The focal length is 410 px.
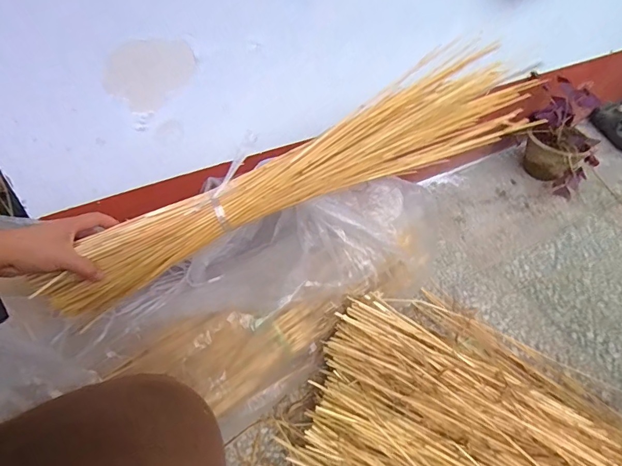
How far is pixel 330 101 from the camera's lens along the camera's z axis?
2.775 feet

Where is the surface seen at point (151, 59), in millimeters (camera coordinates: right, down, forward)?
(-236, -257, 610)

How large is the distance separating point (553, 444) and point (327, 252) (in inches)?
17.13

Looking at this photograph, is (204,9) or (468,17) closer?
(204,9)

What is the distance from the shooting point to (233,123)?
77.1 centimetres

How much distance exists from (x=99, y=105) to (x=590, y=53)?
1.41 meters

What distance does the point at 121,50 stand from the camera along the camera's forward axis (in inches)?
22.60

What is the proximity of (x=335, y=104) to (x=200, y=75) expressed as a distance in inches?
11.55

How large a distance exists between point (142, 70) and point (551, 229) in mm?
1035

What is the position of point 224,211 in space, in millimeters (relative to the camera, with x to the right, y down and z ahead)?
(-119, -30, 570)

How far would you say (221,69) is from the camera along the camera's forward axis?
0.69m

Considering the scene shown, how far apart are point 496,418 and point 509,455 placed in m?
0.05

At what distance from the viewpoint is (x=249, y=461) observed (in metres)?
0.68

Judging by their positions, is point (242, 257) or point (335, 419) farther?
point (242, 257)

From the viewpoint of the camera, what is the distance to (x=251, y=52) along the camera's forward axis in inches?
27.84

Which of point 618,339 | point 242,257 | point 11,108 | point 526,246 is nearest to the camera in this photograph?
point 11,108

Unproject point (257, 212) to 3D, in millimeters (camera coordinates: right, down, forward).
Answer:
(-75, -30, 581)

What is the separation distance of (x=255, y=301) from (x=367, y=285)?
0.704 ft

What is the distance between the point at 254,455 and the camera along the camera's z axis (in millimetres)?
684

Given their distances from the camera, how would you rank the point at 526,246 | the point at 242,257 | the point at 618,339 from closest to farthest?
the point at 242,257 < the point at 618,339 < the point at 526,246

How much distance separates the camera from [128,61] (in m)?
0.59

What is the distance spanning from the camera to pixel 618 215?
115.2cm

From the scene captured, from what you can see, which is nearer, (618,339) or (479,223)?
(618,339)
